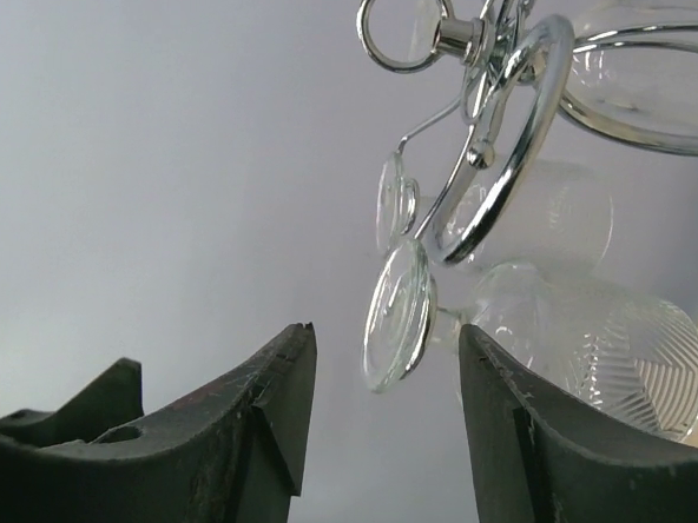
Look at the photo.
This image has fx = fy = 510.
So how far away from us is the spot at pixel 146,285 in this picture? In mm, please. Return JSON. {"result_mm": 545}
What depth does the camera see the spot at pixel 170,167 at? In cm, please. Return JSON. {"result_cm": 50.2}
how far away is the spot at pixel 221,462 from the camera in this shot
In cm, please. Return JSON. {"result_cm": 7.0}
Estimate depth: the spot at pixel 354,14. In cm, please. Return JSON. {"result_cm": 44.9}
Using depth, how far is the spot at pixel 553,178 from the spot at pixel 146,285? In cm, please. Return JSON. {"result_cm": 42.8}
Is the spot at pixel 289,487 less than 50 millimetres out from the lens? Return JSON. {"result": false}
